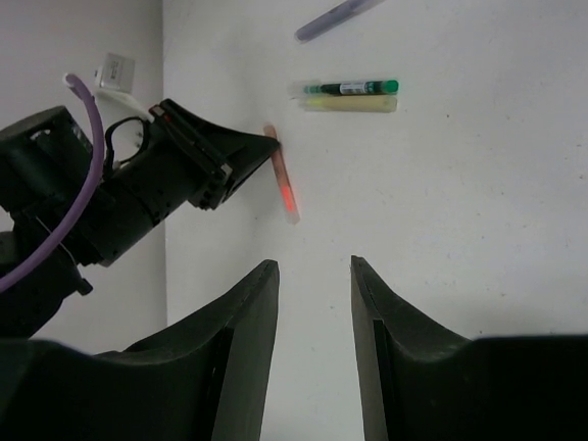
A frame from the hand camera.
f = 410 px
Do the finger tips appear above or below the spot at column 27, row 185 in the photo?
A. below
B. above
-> A
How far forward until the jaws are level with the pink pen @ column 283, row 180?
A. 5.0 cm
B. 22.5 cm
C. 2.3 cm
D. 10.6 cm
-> B
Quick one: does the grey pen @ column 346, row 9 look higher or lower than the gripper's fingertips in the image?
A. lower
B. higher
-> B
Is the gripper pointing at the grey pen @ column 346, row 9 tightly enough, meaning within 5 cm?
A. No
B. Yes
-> B
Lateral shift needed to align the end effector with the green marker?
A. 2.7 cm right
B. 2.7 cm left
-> A
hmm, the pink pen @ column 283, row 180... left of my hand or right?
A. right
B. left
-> B
